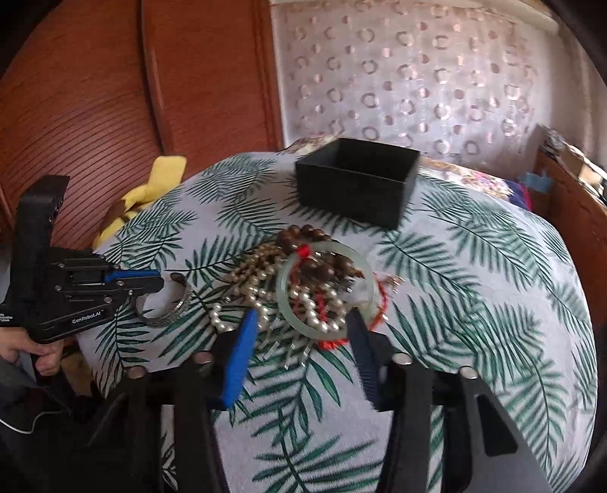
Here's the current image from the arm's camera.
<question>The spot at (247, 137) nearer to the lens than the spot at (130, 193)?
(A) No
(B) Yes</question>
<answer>(A) No</answer>
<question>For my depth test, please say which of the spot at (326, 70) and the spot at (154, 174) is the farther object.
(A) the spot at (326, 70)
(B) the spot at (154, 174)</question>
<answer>(A) the spot at (326, 70)</answer>
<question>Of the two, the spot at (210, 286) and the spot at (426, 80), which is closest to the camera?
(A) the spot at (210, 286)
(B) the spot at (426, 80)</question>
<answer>(A) the spot at (210, 286)</answer>
